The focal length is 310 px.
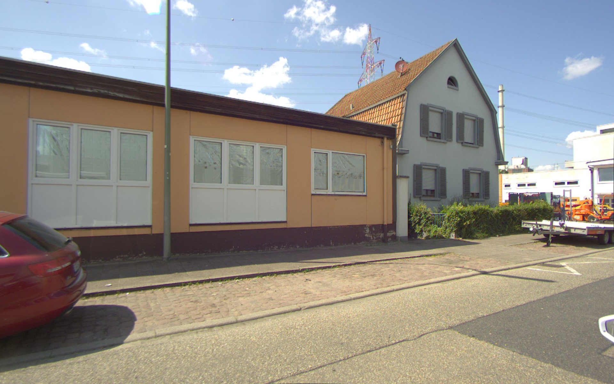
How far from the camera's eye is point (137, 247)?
24.1 feet

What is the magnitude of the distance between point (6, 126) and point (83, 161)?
1354 millimetres

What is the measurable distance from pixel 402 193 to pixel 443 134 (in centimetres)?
771

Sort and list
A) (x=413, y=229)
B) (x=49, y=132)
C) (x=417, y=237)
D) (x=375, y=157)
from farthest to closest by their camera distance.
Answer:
(x=413, y=229) → (x=417, y=237) → (x=375, y=157) → (x=49, y=132)

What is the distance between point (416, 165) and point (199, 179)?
468 inches

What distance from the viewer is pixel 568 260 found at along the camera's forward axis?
27.4 feet

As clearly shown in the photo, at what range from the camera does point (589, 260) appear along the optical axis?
27.3 ft

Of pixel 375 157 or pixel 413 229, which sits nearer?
pixel 375 157

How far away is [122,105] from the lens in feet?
23.6

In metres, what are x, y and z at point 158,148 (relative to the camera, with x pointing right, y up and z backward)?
(-3.64, 1.07, -7.59)

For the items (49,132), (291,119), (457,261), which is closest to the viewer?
(49,132)

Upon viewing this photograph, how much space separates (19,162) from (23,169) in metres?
0.15

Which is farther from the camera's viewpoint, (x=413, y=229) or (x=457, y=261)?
(x=413, y=229)

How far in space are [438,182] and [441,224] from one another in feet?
14.3

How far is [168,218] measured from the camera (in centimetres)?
768

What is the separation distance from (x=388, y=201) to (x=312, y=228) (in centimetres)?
336

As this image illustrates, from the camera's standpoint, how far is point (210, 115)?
8221 millimetres

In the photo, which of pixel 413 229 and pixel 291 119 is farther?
pixel 413 229

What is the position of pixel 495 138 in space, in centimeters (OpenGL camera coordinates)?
(1182, 340, -1997)

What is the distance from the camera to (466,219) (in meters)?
13.3

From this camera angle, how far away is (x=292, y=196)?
31.1 ft

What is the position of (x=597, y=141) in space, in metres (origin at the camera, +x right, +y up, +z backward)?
(46.69, 8.23, -50.98)

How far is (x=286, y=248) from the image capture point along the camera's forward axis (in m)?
8.94
